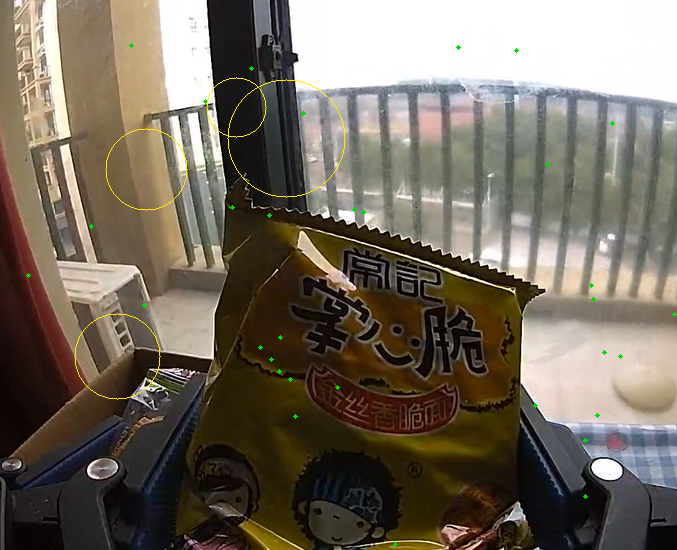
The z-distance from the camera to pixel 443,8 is 0.442m.
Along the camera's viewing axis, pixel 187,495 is 0.078m out.
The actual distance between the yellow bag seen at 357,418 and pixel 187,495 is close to 0.040m.
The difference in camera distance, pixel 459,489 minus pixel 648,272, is -0.417m.
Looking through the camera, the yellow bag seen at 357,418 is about 0.083m away.
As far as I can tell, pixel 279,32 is 0.497m from the camera.
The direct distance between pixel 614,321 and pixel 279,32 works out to 0.618m.
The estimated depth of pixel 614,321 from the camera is 0.546m.
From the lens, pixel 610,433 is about 0.365m away.
